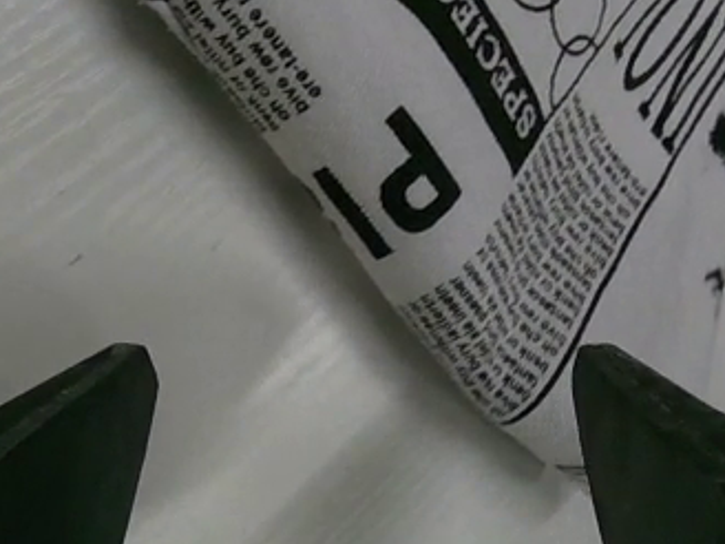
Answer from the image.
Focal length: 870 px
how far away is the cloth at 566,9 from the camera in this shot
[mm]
Looks like 168 millimetres.
